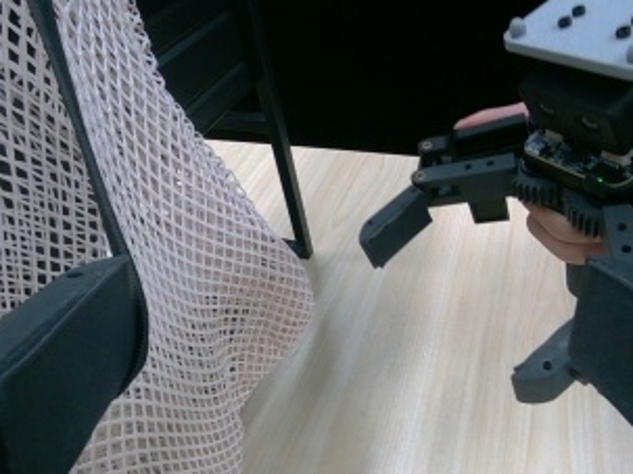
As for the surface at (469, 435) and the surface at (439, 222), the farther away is the surface at (439, 222).
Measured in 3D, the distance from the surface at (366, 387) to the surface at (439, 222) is 7.1 inches.
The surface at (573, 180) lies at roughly 7.2 inches from the camera.
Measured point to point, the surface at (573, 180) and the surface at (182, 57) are 7.8 inches apart.
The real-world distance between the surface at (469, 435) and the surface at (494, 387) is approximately 1.5 inches.
